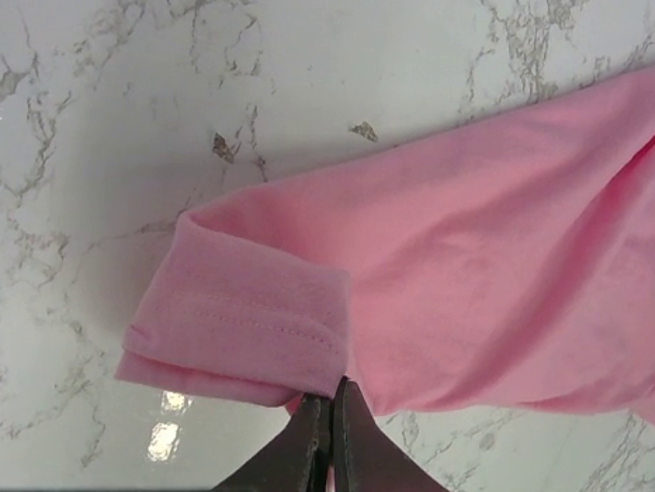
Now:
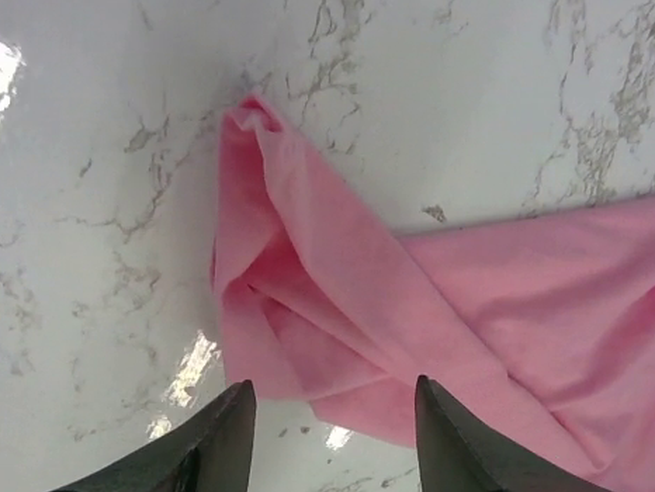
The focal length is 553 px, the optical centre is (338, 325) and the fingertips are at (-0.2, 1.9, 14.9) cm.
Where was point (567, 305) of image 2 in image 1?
[522, 210]
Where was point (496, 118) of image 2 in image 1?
[412, 16]
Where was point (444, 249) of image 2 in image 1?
[380, 171]
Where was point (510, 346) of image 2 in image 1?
[468, 263]
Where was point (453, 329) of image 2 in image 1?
[401, 257]
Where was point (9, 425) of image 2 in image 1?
out of view
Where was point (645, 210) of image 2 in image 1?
[590, 98]
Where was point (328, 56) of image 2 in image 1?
out of view
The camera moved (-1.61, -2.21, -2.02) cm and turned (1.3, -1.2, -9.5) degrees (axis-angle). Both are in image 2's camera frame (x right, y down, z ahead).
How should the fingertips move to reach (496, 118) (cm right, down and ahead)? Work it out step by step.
Match in image 1: (412, 16)
Lens distortion: small
With the camera's turn undone = (412, 16) rotated by (-1.3, 1.2, 9.5) degrees = (471, 48)
Parallax in y = 48 − 118 = -70 px
Pixels from centre = 48 − 325 = -277 px
Depth = (focal length × move down − pixels from centre × move ahead) ÷ parallax = (553 × (-2.21) − (-277) × (-2.02)) ÷ (-70) = (-1222.13 − 559.54) ÷ (-70) = -1781.67 ÷ (-70) = 25.5 cm
Right of the camera ≈ 7.4 cm
Down from the camera ≈ -9.6 cm
From the fingertips = (right, down, depth) − fingertips = (7.4, -9.6, 25.5) − (-0.2, 1.9, 14.9) = (7.6, -11.5, 10.6) cm
Would the fingertips close on that exact spot? no
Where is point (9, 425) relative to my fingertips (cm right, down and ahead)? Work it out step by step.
Match in image 1: out of view, so can't triangulate
Depth by eye ≈ 22.3 cm
Right of the camera = (x − centre x) × depth ÷ focal length = (9 − 338) × 22.3 ÷ 553 = -13.3 cm
Down from the camera = (y − centre y) × depth ÷ focal length = (425 − 325) × 22.3 ÷ 553 = 4.0 cm
From the fingertips = (right, down, depth) − fingertips = (-13.3, 4.0, 22.3) − (-0.2, 1.9, 14.9) = (-13.1, 2.1, 7.4) cm
Would the fingertips close on that exact spot? no
